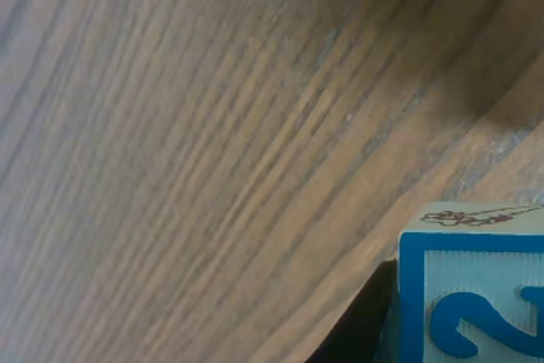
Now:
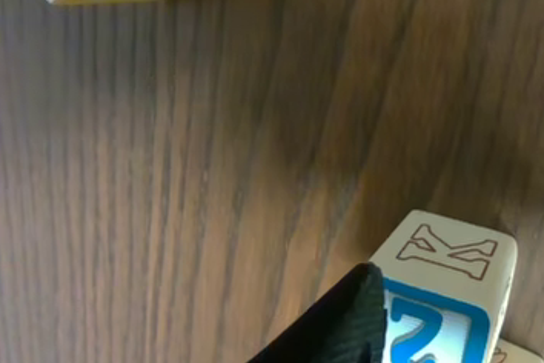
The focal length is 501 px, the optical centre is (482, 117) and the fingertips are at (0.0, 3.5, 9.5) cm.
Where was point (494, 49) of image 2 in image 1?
out of view
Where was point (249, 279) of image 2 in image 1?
[347, 211]
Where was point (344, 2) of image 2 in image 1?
out of view
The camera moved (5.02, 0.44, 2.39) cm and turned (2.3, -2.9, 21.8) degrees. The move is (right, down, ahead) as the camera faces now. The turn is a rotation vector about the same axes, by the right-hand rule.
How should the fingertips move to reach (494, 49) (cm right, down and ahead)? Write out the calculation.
Same point in image 1: out of view, so can't triangulate
Estimated depth ≈ 11.6 cm
Right of the camera = (x − centre x) × depth / focal length = (494 − 482) × 11.6 / 501 = 0.3 cm
Down from the camera = (y − centre y) × depth / focal length = (49 − 117) × 11.6 / 501 = -1.6 cm
Offset = (right, down, depth) − fingertips = (0.3, -1.6, 11.6) − (0.0, 3.5, 9.5) = (0.3, -5.1, 2.1) cm
Between the fingers? no
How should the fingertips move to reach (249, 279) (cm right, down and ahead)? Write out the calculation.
Same point in image 1: (347, 211)
Lens distortion: small
Without the rotation = (347, 211) rotated by (-2.3, 2.9, -21.8) degrees = (420, 269)
Shift in x = 420 − 249 = 171 px
Pixels from centre = 420 − 482 = -62 px
Depth = (focal length × move right − pixels from centre × move ahead) / shift = (501 × 5.02 − (-62) × 2.39) / 171 = (2515.02 − (-148.18)) / 171 = 2663.2 / 171 = 15.6 cm
Right of the camera = (x − centre x) × depth / focal length = (249 − 482) × 15.6 / 501 = -7.3 cm
Down from the camera = (y − centre y) × depth / focal length = (279 − 117) × 15.6 / 501 = 5.0 cm
Offset = (right, down, depth) − fingertips = (-7.3, 5.0, 15.6) − (0.0, 3.5, 9.5) = (-7.3, 1.5, 6.1) cm
Between the fingers? no
